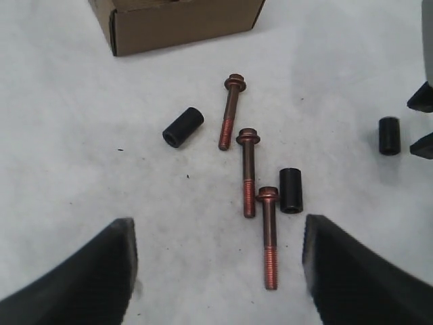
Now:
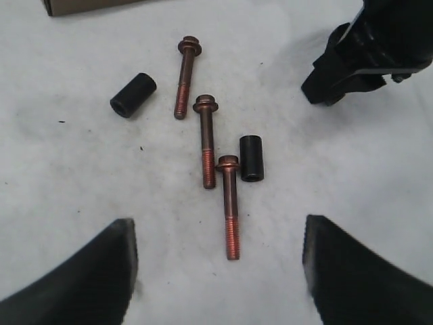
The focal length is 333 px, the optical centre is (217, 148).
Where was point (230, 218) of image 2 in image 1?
[269, 248]
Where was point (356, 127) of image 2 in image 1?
[399, 164]
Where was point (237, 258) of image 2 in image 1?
[275, 288]
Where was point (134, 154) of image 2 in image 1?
[181, 181]
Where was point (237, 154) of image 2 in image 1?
[277, 186]
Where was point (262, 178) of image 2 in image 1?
[300, 210]
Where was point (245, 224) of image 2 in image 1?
[284, 255]
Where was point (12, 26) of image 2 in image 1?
[82, 65]
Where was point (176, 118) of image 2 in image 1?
[220, 149]
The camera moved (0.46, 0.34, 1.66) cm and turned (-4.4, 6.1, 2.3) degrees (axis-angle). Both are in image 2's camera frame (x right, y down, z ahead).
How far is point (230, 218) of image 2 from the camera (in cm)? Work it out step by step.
Match in image 1: (269, 248)
Lens distortion: small
Without the rotation = (269, 248) rotated by (4.4, -6.1, -2.3) degrees = (236, 218)
Parallax in x = 236 - 230 = 6 px, too small to triangulate
Estimated depth ≈ 23.6 cm
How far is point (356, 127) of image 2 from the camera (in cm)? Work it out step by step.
Match in image 1: (399, 164)
Lens distortion: small
Without the rotation = (399, 164) rotated by (4.4, -6.1, -2.3) degrees = (355, 132)
Parallax in y = 132 - 127 = 5 px, too small to triangulate
Estimated depth ≈ 31.8 cm
